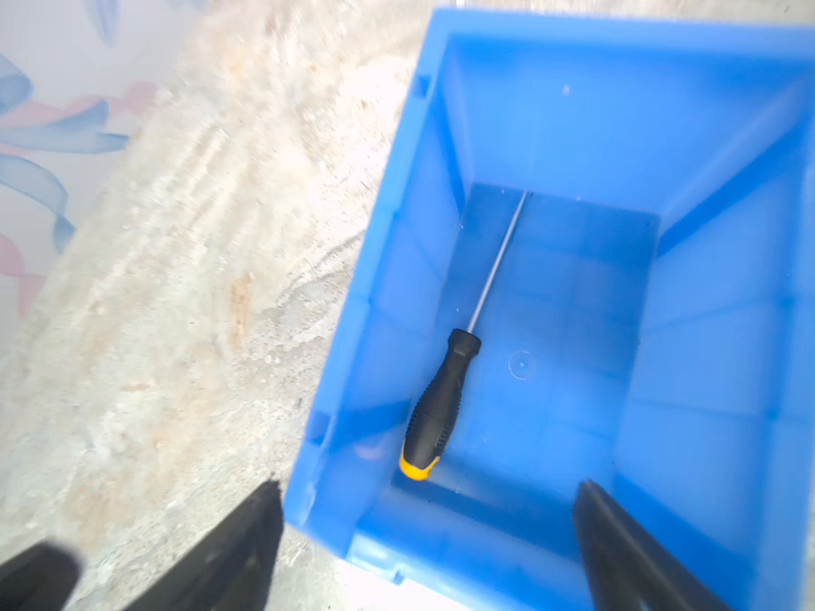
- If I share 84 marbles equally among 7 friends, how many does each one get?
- 12 marbles each
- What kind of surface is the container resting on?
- A mottled, stone-like beige surface
- Along the approach direction, how far must the gripper still advance to reach the screwdriver at column 443, row 401? Roughly is fine. Write numbers in words.
- One hundred one millimetres
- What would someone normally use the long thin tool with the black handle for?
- It is a screwdriver, used for tightening or loosening screws.
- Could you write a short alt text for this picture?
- A screwdriver with a black and yellow handle lies inside a blue plastic bin.
